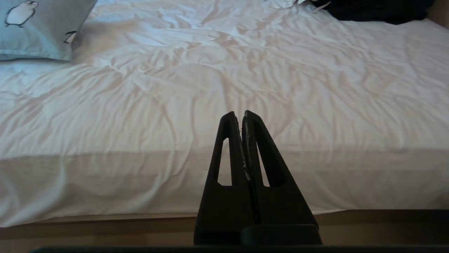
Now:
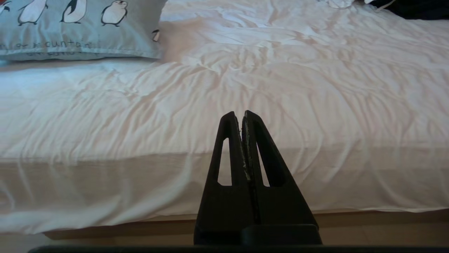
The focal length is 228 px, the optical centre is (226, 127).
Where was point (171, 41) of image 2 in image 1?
[93, 42]
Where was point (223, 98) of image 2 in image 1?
[109, 100]
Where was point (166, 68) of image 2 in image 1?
[70, 70]
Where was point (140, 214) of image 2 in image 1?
[30, 215]
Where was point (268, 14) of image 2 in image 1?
[206, 14]
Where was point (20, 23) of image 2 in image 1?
out of view
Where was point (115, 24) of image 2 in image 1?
[19, 24]
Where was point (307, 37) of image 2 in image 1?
[230, 37]
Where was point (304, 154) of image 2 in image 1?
[175, 157]
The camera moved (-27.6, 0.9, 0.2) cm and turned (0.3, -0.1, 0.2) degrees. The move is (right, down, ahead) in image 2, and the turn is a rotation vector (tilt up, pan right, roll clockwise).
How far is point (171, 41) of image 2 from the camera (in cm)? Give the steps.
Match in image 1: (93, 42)
Lens distortion: small
Without the rotation = (93, 42) rotated by (-0.3, 0.1, -0.2) degrees = (93, 44)
Shift in x = 93 − 171 = -78 px
Pixels from centre = 93 − 226 = -133 px
Depth = (focal length × move right − pixels from centre × move ahead) / shift = (228 × (-27.6) − (-133) × 0.2) / (-78) = (-6292.8 − (-26.6)) / (-78) = -6266.2 / (-78) = 80.3 cm
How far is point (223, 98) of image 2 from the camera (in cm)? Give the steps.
Match in image 1: (109, 100)
Lens distortion: small
Without the rotation = (109, 100) rotated by (-0.3, 0.1, -0.2) degrees = (109, 102)
Shift in x = 109 − 223 = -114 px
Pixels from centre = 109 − 226 = -117 px
Depth = (focal length × move right − pixels from centre × move ahead) / shift = (228 × (-27.6) − (-117) × 0.2) / (-114) = (-6292.8 − (-23.4)) / (-114) = -6269.4 / (-114) = 55.0 cm
